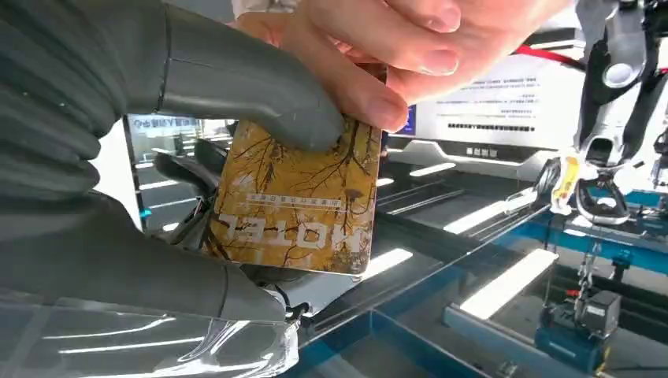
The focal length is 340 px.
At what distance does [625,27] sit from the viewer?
118.0cm

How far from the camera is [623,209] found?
5.039 feet

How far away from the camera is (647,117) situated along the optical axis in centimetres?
131.7

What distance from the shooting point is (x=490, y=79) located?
7.026 metres

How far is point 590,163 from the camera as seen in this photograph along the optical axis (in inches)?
53.93

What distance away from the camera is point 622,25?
1.183m

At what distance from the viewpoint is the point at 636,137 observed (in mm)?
1330

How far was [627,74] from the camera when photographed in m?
1.195

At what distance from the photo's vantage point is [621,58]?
119.3cm
